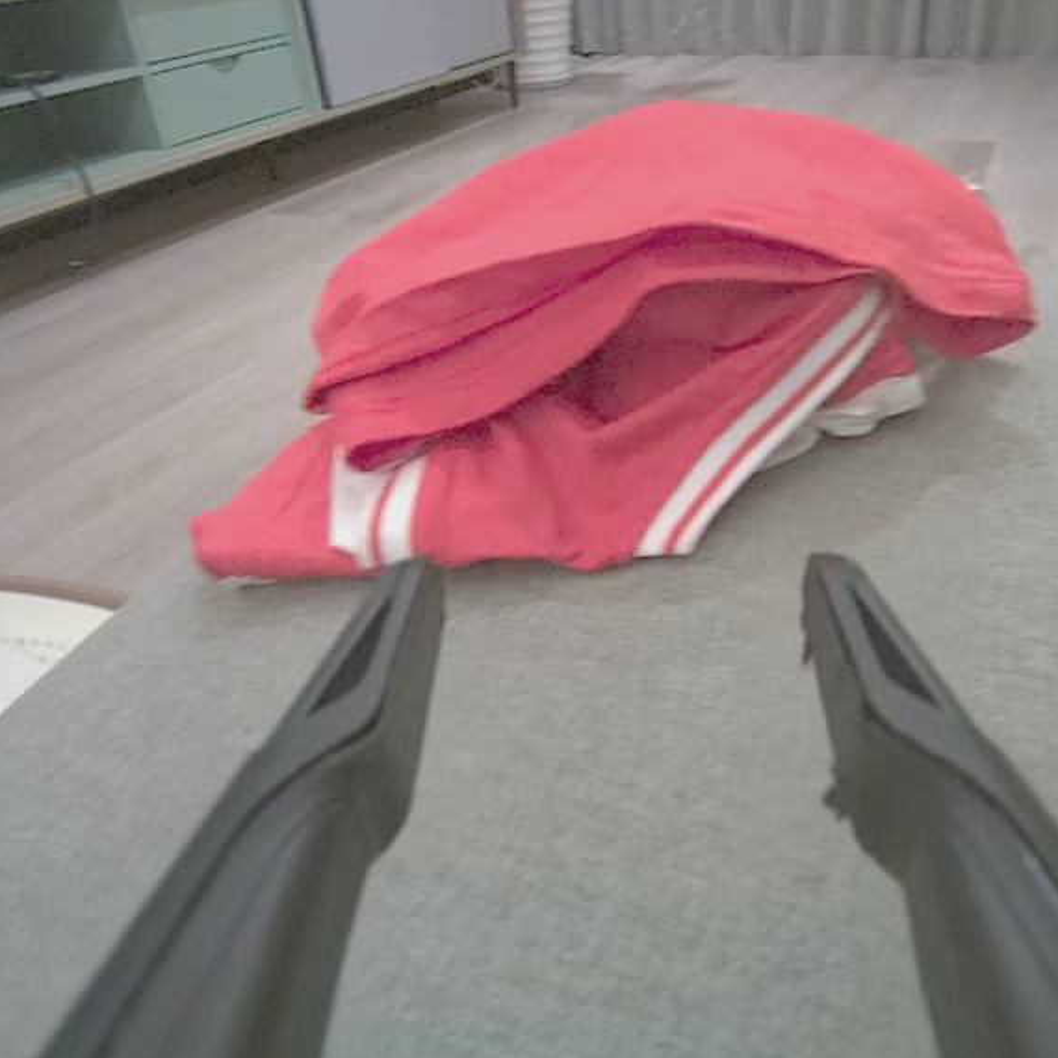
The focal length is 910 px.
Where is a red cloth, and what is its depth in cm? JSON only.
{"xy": [663, 297], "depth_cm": 24.9}
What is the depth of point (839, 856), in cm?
17.7
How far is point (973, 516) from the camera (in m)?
0.251
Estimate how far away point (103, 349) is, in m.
1.390
